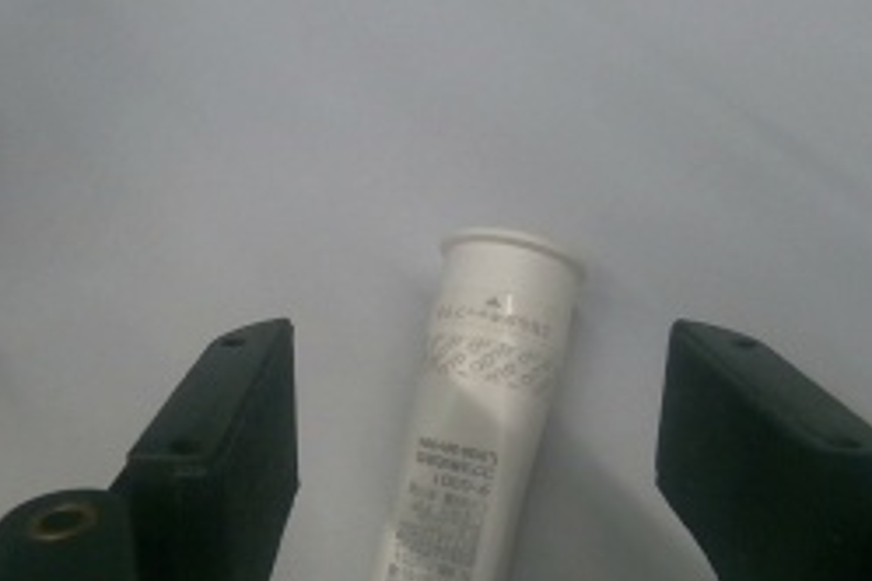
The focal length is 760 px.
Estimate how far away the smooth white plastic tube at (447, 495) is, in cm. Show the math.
True size ~ 2.0 cm
Opposite edges: (400, 484), (519, 512)
Size in the image = sqrt((519 - 400)**2 + (512 - 484)**2) = 122 px
Distance from the camera = focal length * true size / size in the image = 760 * 2.0 / 122 = 12.5 cm
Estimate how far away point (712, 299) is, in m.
0.142
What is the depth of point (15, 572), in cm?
6.0
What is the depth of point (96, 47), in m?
0.201
